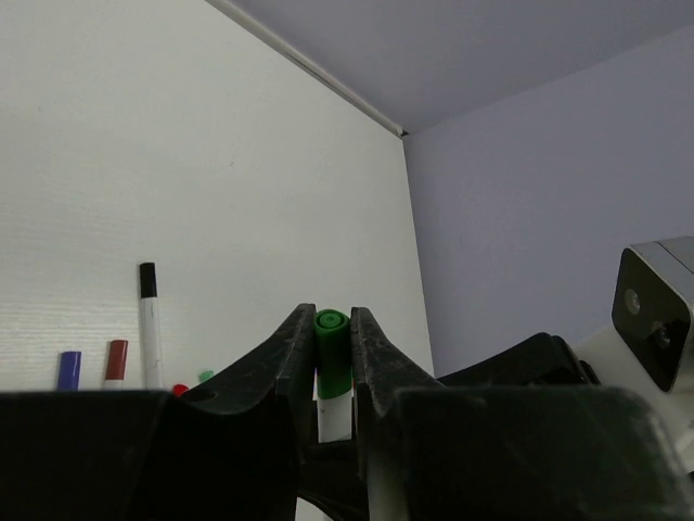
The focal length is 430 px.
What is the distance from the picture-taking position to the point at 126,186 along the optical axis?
0.359 m

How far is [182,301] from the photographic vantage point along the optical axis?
0.382 m

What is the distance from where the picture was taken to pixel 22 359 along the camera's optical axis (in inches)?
10.85

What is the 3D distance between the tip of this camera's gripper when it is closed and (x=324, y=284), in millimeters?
412

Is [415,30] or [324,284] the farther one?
[415,30]

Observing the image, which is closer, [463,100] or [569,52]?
[569,52]

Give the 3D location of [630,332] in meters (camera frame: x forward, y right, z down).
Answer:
(0.165, 0.110, 0.026)

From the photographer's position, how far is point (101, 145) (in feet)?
1.137

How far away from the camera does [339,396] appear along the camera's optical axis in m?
0.144

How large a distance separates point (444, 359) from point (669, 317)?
0.708 metres

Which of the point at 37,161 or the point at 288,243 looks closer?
the point at 37,161

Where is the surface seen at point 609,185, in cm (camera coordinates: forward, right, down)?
(69.4, 42.9, -13.5)

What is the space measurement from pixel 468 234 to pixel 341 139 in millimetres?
318

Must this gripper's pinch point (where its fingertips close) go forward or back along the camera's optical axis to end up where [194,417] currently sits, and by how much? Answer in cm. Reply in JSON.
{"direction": "back", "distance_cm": 10.8}

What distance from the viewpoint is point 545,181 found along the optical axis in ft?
2.460

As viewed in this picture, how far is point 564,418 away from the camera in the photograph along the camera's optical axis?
3.2 cm

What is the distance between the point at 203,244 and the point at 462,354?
56.2 centimetres

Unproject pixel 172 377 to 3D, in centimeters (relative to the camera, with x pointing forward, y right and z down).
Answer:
(36.0, -15.1, 9.4)

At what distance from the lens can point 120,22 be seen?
38.5cm

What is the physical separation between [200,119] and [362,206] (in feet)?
1.006

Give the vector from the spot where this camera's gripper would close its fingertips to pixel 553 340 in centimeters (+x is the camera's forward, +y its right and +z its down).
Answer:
(1.8, 8.7, 1.3)

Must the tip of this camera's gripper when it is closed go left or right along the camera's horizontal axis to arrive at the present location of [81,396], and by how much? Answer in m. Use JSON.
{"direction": "left", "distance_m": 0.016}

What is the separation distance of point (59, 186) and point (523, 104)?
0.755 metres

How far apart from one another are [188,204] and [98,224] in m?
0.090

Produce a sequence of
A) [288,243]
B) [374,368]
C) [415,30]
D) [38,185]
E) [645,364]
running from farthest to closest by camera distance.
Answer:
[415,30] > [288,243] > [38,185] > [645,364] > [374,368]

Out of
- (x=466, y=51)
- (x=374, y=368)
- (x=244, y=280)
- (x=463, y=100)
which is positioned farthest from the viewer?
(x=463, y=100)

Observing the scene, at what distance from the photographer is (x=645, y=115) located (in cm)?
67.4
